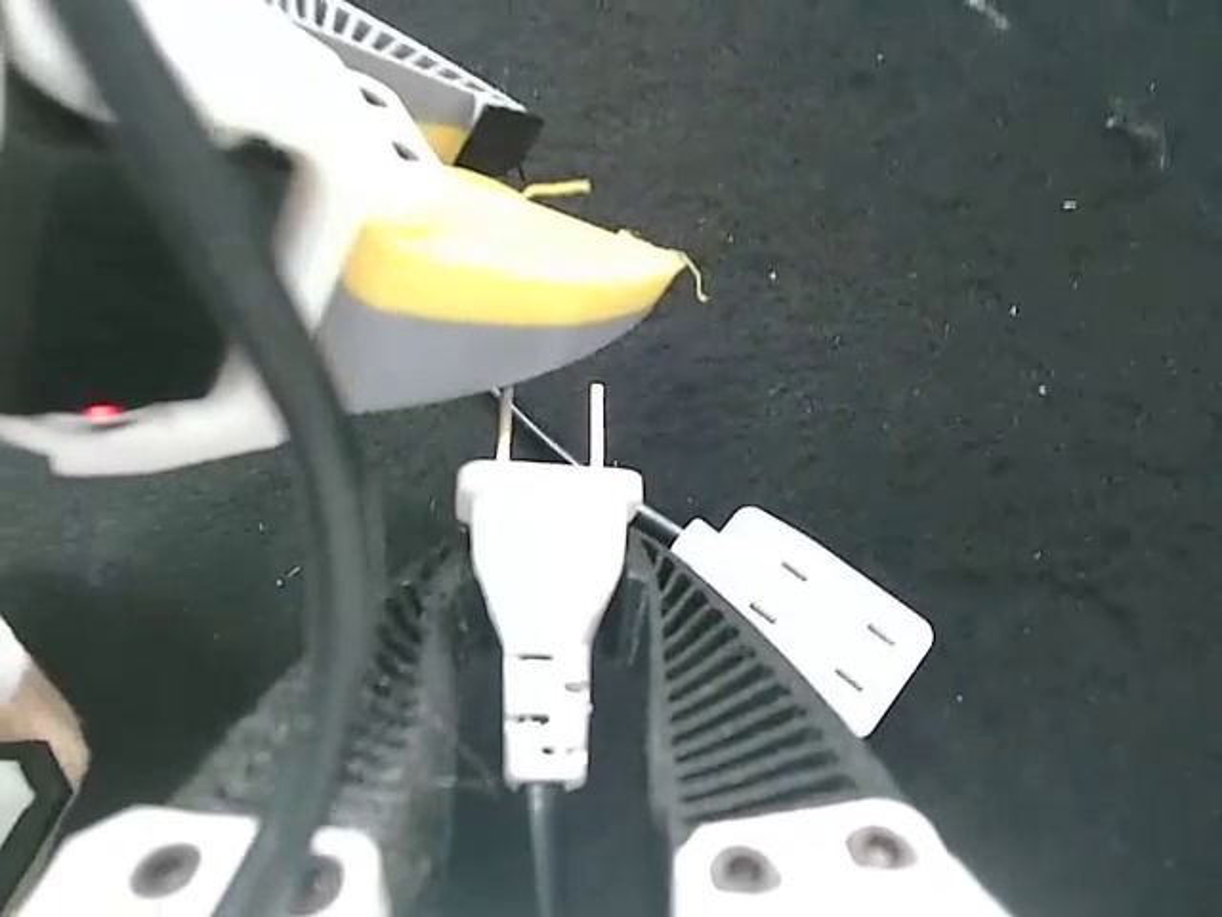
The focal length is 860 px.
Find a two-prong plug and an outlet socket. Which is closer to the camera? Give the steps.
Two-prong plug: at (545, 623), depth: about 11.5 cm
Outlet socket: at (810, 616), depth: about 18.6 cm
Depths: 11.5 < 18.6
Answer: two-prong plug
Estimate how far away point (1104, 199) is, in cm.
25.0
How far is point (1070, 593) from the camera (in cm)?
20.8
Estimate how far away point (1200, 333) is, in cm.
23.6
